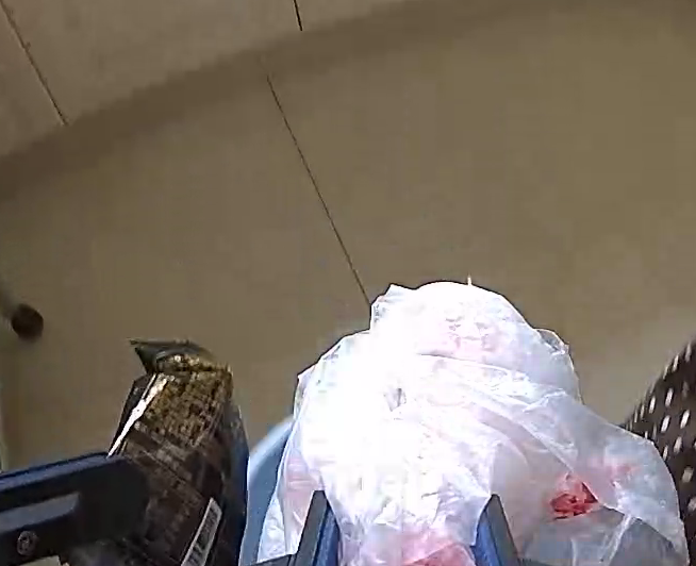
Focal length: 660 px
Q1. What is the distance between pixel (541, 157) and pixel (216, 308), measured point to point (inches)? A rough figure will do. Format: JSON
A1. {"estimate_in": 20}

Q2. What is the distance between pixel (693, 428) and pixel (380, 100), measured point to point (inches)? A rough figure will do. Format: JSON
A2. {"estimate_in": 36}

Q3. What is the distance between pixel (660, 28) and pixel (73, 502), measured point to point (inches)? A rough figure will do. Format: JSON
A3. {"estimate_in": 51}

